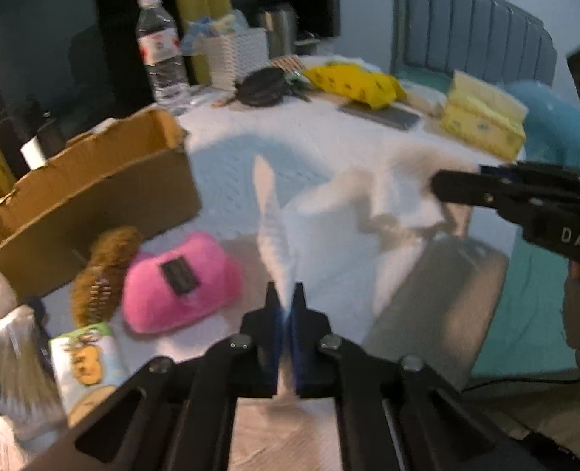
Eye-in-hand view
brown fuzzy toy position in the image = (x=106, y=266)
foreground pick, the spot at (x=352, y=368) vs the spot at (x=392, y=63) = spot at (x=352, y=368)
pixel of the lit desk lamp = lit desk lamp not found
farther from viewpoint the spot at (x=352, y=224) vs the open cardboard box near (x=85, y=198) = spot at (x=352, y=224)
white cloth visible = yes
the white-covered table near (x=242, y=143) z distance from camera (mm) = 285
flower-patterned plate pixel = no flower-patterned plate in view
